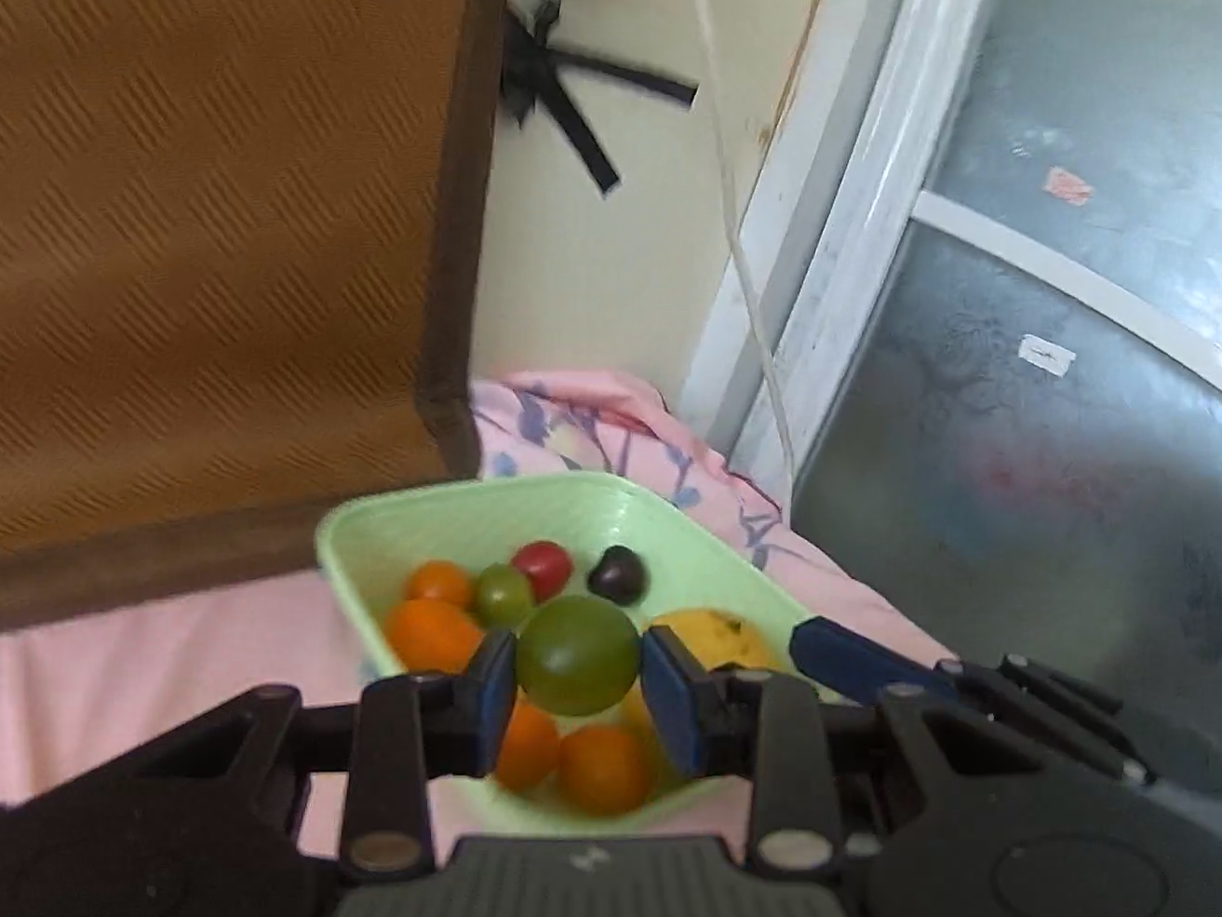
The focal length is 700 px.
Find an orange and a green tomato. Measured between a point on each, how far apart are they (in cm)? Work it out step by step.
Orange: at (606, 776), depth ~ 19.2 cm
Green tomato: at (574, 646), depth ~ 14.5 cm
Difference across the image ~ 5.3 cm
Depth difference = 19.2 - 14.5 = 4.7 cm
Distance = sqrt(difference across the image**2 + depth difference**2) = sqrt(5.3**2 + 4.7**2) = 7.1 cm
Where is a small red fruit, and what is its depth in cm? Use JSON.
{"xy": [543, 562], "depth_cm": 31.6}
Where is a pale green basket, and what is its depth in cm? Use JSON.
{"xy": [373, 541], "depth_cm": 27.5}
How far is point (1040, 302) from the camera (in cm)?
39.3
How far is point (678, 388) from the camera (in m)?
0.615
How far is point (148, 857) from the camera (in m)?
0.050
